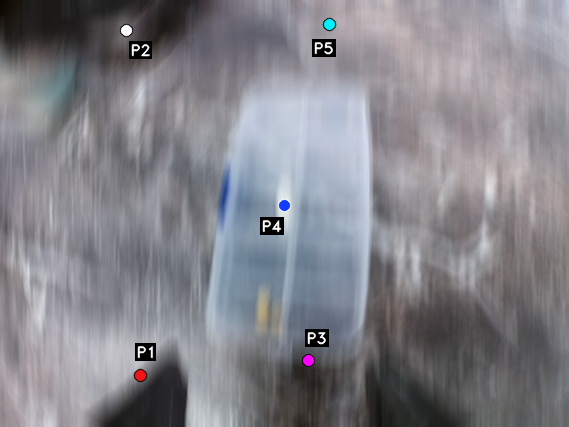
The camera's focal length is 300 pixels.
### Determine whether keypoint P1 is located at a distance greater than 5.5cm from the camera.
yes

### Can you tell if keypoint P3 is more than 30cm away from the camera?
no

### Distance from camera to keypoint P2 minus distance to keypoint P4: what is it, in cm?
6.6cm

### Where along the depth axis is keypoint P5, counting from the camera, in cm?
19.6cm

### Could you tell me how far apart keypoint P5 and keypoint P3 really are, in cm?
22.1cm

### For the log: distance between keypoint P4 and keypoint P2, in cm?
22.7cm

